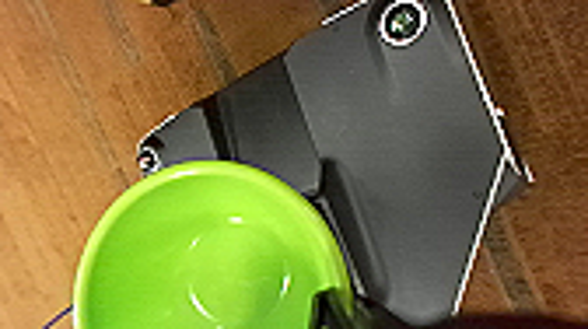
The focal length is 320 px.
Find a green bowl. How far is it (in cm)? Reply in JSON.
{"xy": [208, 257], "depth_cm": 16.5}
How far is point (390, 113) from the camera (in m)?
0.421
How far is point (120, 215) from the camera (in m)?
0.146
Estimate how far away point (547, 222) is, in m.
0.606
